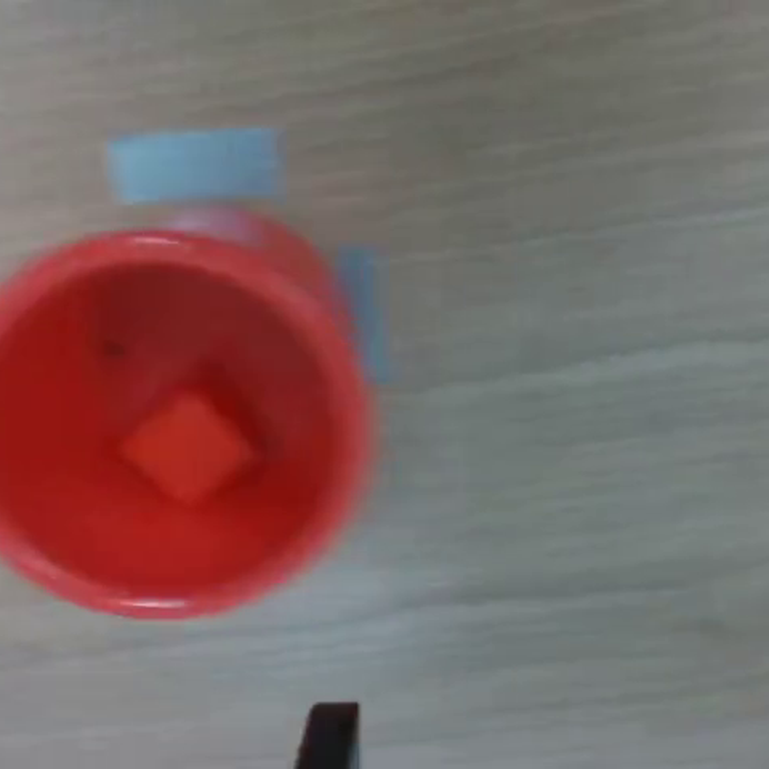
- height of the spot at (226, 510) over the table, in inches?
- 1.4 inches.
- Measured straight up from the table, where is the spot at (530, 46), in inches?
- 0.0 inches.
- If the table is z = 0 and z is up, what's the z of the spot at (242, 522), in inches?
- 1.8 inches.
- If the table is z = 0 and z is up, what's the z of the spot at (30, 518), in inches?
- 2.6 inches.
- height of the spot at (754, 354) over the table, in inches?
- 0.0 inches.
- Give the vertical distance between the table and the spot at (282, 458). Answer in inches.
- 0.6 inches.
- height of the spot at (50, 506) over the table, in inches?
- 2.2 inches.
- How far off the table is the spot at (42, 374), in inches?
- 1.5 inches.
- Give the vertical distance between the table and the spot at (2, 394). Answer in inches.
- 2.3 inches.
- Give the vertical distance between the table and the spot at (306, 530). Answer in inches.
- 2.8 inches.
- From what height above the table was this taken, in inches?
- 10.8 inches.
